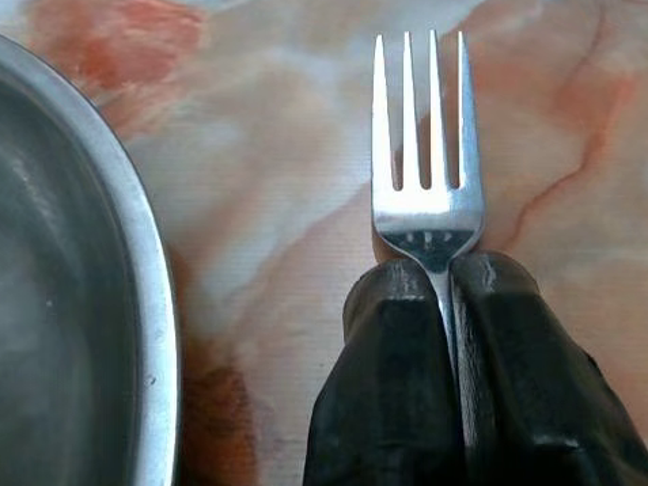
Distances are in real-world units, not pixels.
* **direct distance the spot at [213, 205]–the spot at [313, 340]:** 3.9 cm
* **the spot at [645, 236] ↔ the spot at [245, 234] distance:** 8.5 cm
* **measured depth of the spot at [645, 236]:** 11.1 cm
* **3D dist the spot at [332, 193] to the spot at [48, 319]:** 6.1 cm
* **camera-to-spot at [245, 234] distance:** 11.8 cm
